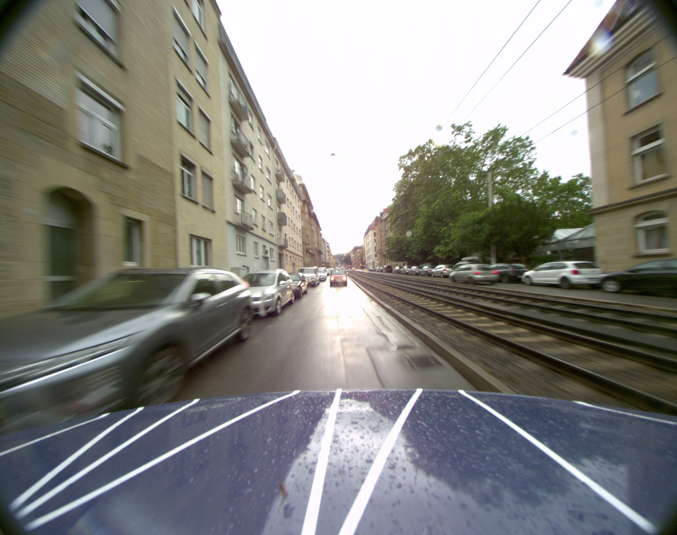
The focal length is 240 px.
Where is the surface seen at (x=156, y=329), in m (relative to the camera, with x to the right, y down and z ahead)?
(-2.13, 0.69, 2.77)

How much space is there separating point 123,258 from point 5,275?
3059 mm

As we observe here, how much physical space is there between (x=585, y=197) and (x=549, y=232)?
1525 inches

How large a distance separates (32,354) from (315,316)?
6740 mm

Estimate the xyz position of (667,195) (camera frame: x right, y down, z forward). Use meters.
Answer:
(16.07, -3.63, 11.64)

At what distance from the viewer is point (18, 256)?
4.99m

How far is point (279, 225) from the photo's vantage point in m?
27.5

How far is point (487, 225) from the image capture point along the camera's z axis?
2432 centimetres

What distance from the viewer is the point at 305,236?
4975cm

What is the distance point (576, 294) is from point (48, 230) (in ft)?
65.4

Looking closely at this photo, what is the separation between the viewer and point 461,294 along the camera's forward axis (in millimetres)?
13777

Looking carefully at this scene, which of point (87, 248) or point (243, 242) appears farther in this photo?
point (243, 242)

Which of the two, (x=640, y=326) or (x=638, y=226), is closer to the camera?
(x=640, y=326)

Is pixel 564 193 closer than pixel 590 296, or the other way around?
pixel 590 296

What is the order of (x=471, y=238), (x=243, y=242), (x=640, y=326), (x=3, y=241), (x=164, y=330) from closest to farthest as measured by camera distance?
(x=164, y=330), (x=3, y=241), (x=640, y=326), (x=243, y=242), (x=471, y=238)

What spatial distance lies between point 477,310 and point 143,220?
1218cm

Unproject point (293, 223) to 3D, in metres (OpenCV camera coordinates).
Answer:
(-7.16, -7.23, 36.61)

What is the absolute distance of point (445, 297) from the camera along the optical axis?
12524mm

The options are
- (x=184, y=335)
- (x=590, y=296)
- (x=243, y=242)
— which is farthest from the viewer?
(x=243, y=242)

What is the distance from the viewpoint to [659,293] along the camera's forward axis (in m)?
8.78

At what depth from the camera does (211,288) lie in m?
4.41

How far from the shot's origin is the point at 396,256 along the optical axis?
47.6m

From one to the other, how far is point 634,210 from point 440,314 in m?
13.9
